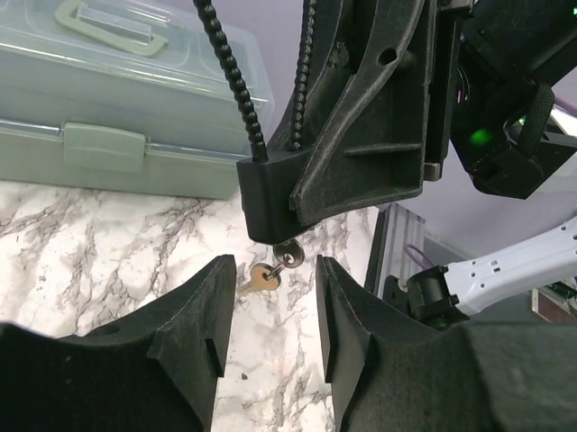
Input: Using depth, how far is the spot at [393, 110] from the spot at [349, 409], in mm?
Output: 136 mm.
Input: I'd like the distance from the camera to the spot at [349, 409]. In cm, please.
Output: 7.8 cm.
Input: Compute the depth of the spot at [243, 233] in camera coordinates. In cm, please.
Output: 59.0 cm.
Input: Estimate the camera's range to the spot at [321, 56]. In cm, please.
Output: 16.8 cm.
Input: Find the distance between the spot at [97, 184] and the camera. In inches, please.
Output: 20.0 in.
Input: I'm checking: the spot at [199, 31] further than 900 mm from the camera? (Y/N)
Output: N.
